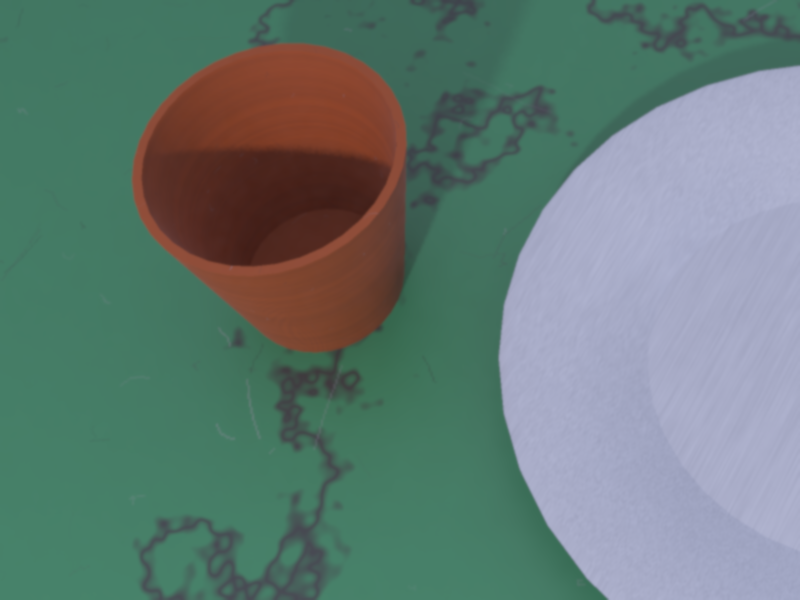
the cup at column 283, row 190 depth from viewpoint	40.7 centimeters.
the cup at column 283, row 190 ↔ the point at column 485, row 510 distance	13.5 centimeters.
deeper object, the point at column 98, row 11 vs the point at column 288, row 258	The point at column 98, row 11.
